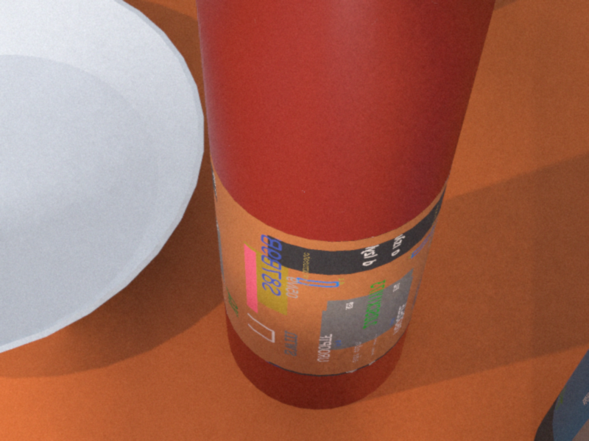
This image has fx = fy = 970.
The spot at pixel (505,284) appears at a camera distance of 0.50 m.
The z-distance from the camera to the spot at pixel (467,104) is 0.31 m.
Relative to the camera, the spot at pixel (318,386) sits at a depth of 0.43 m.
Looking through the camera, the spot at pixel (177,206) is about 0.47 m away.
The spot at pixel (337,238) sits 0.33 m from the camera.
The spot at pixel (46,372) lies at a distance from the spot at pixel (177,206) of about 0.10 m.
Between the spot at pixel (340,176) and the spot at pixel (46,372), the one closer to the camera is the spot at pixel (340,176).
